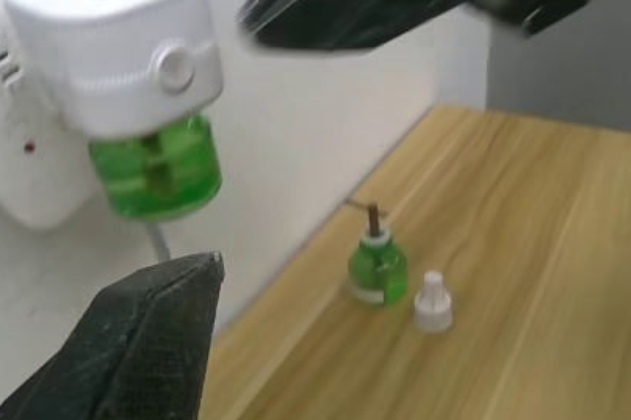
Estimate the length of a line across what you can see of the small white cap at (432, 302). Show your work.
True size ≈ 4.2 cm
Edge pixels: (432, 270), (432, 331)
Apparent size = 331 - 270 = 61 px
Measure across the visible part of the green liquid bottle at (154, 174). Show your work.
True size ≈ 4.1 cm
Edge pixels: (104, 187), (216, 158)
Apparent size = sqrt((216 - 104)^2 + (187 - 158)^2) = 116 px
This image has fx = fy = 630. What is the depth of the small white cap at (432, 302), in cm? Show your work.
Distance = focal length * true size / apparent size = 630 * 4.2 / 61 = 43.4 cm
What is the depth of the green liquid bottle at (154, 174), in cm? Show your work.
Distance = focal length * true size / apparent size = 630 * 4.1 / 116 = 22.3 cm
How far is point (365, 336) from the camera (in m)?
0.424
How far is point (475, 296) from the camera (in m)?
0.447
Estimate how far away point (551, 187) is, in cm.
56.0
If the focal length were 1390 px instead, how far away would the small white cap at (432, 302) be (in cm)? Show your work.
Distance = focal length * true size / apparent size = 1390 * 4.2 / 61 = 95.7 cm
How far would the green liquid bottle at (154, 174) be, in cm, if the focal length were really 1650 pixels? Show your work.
Distance = focal length * true size / apparent size = 1650 * 4.1 / 116 = 58.3 cm
